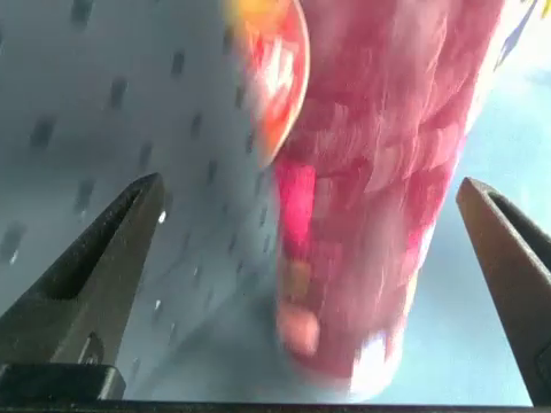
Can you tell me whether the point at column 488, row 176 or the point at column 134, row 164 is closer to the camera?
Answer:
point at column 134, row 164
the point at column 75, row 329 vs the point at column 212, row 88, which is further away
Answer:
point at column 212, row 88
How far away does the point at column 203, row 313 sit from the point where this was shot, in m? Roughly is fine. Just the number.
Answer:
0.20
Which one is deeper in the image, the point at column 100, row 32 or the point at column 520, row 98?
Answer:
point at column 520, row 98
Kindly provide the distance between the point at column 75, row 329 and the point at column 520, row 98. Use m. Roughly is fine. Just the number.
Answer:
0.42
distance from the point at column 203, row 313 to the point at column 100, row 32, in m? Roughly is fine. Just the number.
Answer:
0.14
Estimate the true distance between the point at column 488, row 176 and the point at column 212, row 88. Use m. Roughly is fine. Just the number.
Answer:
0.24
